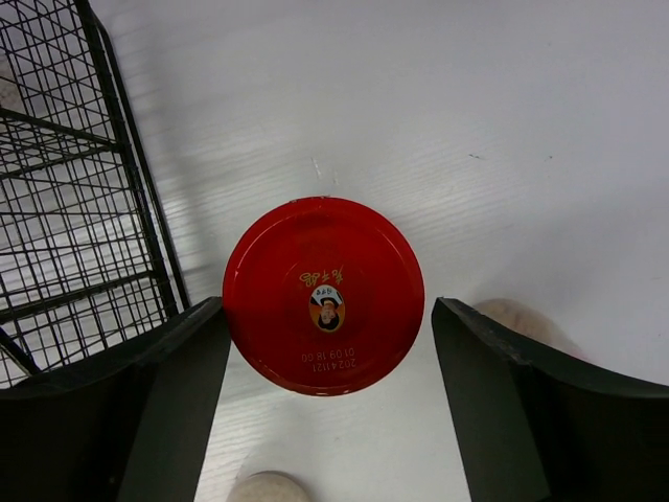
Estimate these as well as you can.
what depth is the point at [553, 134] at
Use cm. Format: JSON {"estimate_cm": 25.3}
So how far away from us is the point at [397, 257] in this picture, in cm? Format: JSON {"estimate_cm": 12.8}
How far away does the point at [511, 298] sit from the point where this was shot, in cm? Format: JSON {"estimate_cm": 26.3}
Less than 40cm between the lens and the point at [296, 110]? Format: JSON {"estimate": true}
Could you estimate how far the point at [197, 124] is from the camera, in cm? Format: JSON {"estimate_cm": 26.1}
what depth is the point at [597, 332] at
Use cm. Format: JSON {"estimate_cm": 26.3}
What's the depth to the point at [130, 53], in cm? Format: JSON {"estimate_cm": 25.9}
